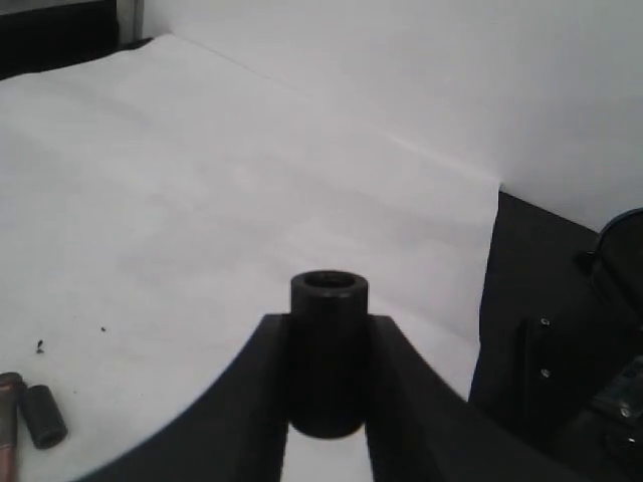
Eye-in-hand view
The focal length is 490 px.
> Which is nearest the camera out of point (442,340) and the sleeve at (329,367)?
sleeve at (329,367)
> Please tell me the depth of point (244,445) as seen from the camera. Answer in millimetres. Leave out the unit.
66
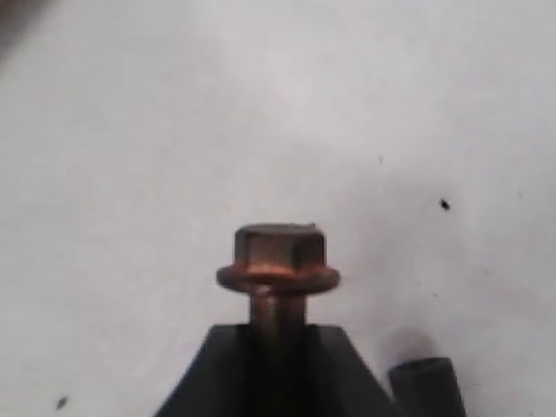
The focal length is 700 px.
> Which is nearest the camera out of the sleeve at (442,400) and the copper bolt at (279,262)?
copper bolt
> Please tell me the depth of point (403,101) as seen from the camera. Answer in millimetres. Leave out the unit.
200
